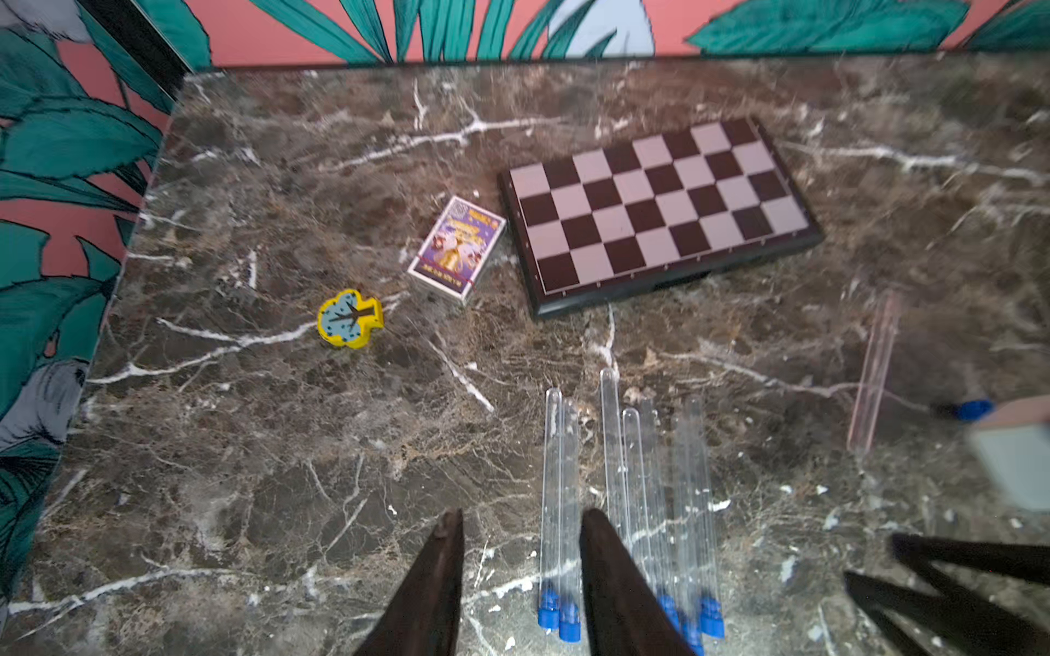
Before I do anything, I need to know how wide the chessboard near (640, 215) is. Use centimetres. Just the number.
14.8
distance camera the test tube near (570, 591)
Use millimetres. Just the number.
276
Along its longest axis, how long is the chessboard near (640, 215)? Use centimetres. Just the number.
27.6
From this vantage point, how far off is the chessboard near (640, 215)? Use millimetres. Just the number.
347
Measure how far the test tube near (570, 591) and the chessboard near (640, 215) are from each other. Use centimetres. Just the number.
30.2
